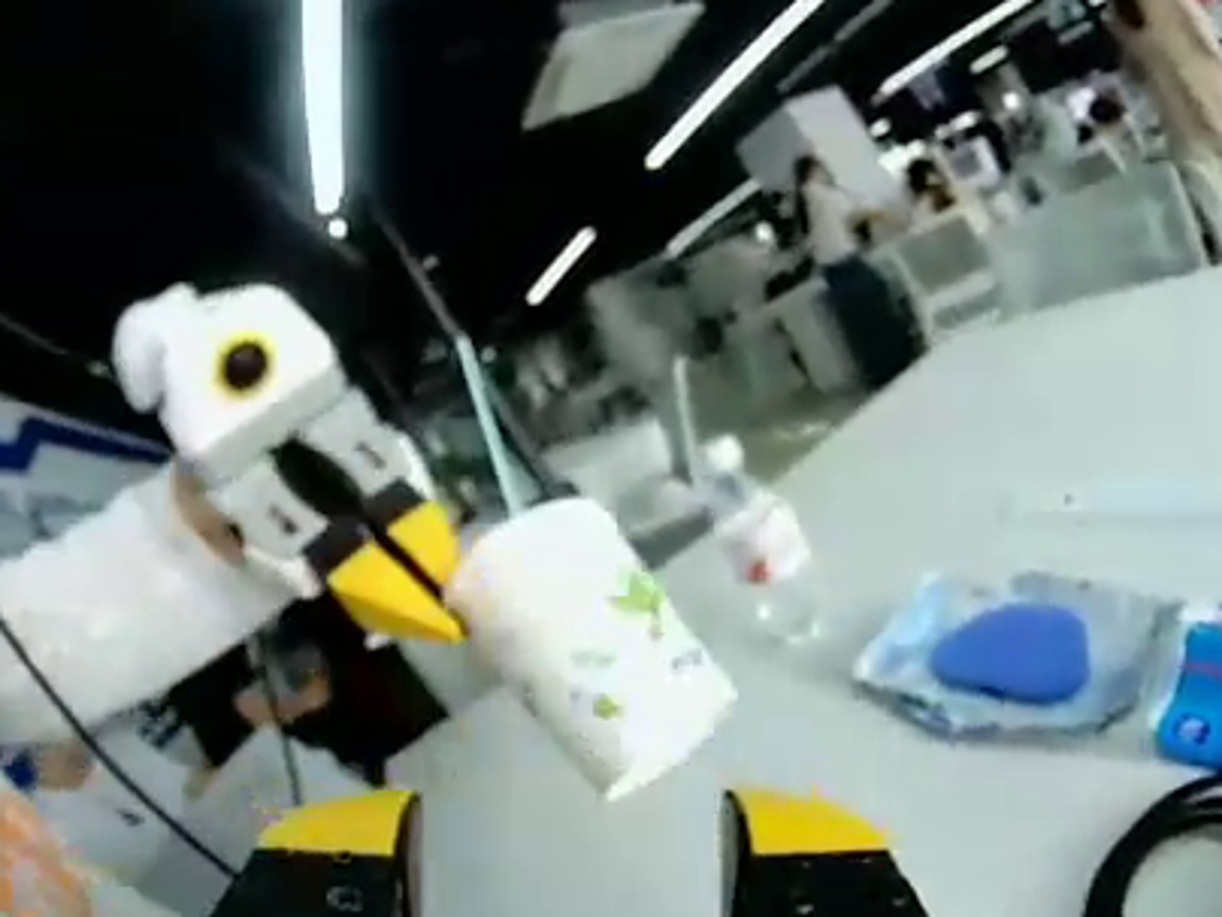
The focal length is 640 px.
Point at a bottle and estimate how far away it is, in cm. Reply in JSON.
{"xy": [757, 531], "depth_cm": 46.2}
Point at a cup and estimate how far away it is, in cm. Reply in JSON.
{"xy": [558, 600], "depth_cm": 18.8}
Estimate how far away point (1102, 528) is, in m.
0.337
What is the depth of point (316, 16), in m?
1.589
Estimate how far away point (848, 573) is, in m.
0.538
